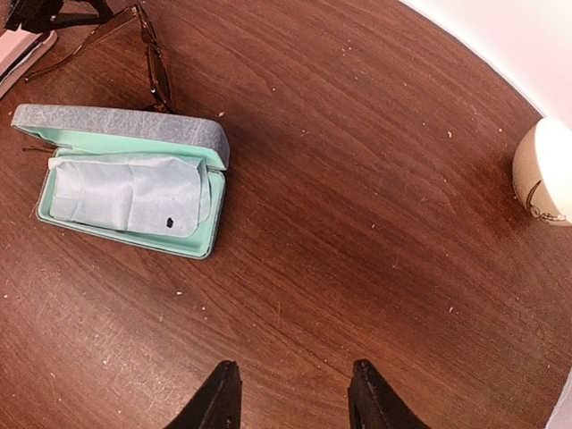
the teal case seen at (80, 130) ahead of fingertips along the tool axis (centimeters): 9
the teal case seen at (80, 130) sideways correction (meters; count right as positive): -0.13
